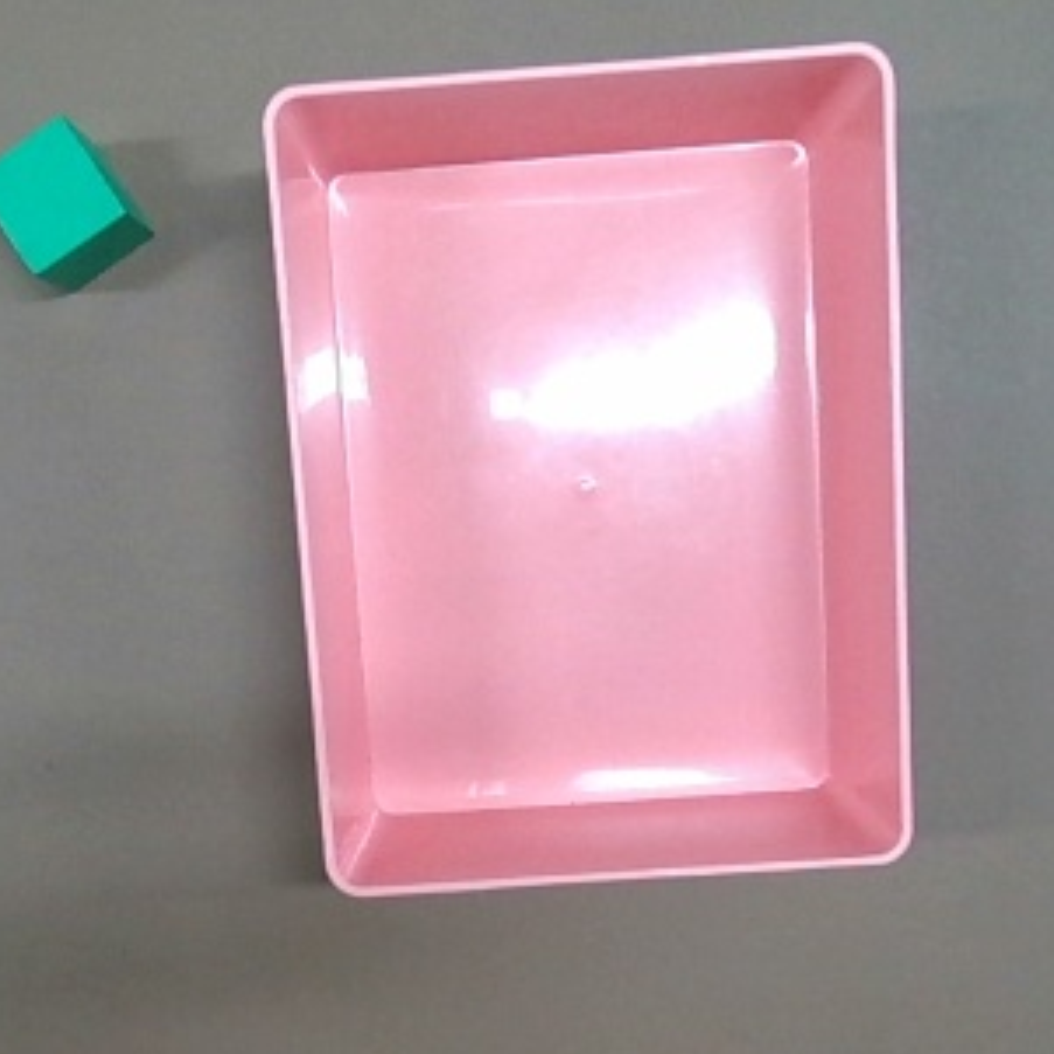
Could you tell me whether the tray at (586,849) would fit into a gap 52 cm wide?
yes

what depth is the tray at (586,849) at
0.597 m

